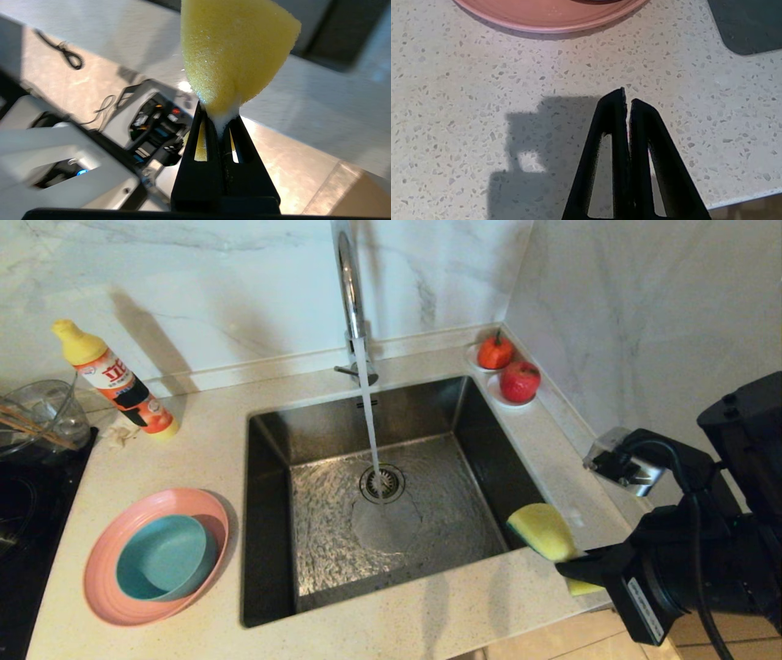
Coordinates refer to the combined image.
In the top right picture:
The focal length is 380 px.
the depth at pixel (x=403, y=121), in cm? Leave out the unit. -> 26.7
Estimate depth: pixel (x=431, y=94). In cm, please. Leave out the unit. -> 27.4
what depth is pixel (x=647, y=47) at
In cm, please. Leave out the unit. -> 28.3
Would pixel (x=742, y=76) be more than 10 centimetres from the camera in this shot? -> Yes
